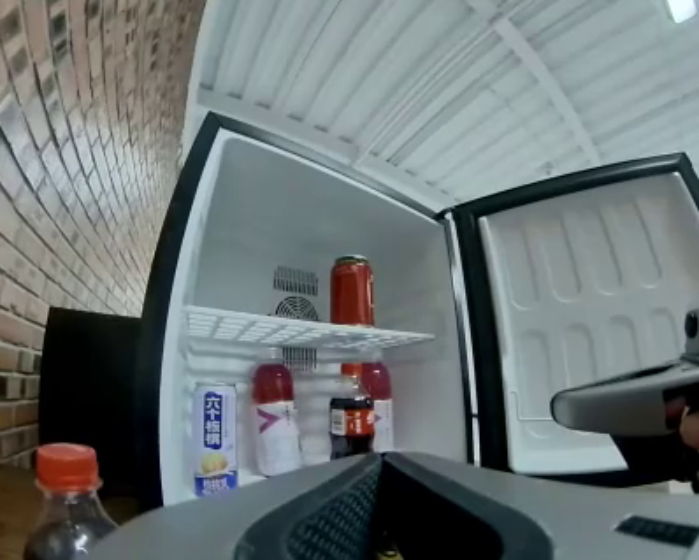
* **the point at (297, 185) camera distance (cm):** 36.1
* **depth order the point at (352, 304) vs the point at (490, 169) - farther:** point at (490, 169)
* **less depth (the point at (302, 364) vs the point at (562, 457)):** point at (562, 457)
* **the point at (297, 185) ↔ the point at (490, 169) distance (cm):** 259.5
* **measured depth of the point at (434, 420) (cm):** 37.1
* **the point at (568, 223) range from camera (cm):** 32.2
